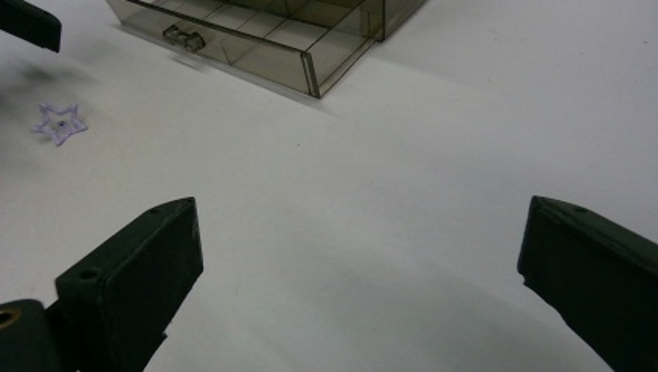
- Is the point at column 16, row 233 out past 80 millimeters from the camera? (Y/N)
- Y
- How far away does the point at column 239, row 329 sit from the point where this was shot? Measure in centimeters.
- 12.3 centimeters
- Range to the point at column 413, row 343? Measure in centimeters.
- 11.3 centimeters
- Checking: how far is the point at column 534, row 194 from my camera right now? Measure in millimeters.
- 143 millimeters
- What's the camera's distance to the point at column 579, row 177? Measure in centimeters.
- 14.5 centimeters
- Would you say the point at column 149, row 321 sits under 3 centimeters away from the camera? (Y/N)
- N
